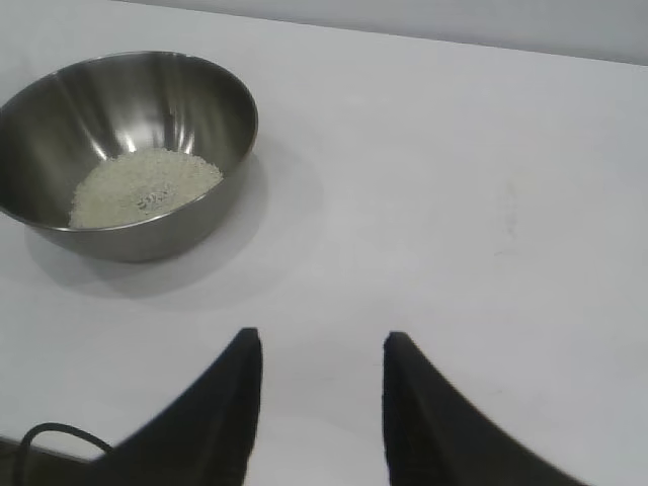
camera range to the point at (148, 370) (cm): 35.0
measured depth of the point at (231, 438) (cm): 8.4
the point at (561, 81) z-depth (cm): 57.5
